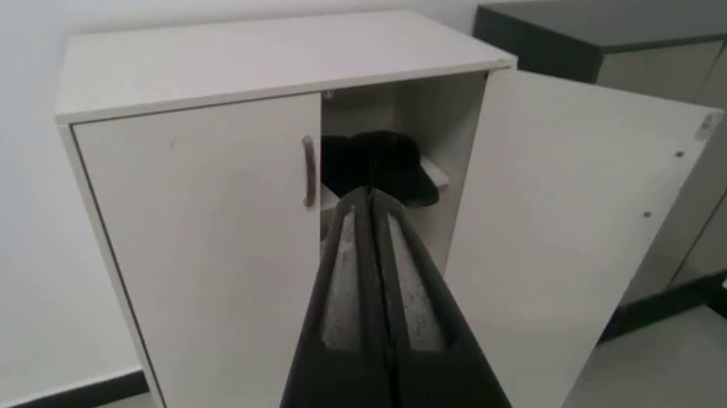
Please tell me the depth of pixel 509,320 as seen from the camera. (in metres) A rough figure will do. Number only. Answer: 0.75
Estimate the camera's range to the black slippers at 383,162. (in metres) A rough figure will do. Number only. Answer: 0.73
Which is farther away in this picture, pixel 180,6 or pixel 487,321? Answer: pixel 487,321
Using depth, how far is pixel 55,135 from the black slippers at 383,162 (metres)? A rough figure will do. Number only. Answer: 0.47
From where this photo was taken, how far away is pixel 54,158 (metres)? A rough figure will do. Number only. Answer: 0.65
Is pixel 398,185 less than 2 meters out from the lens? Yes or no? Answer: Yes.
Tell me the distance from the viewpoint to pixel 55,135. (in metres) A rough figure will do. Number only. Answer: 0.64
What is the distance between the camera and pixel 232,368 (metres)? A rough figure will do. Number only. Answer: 0.65
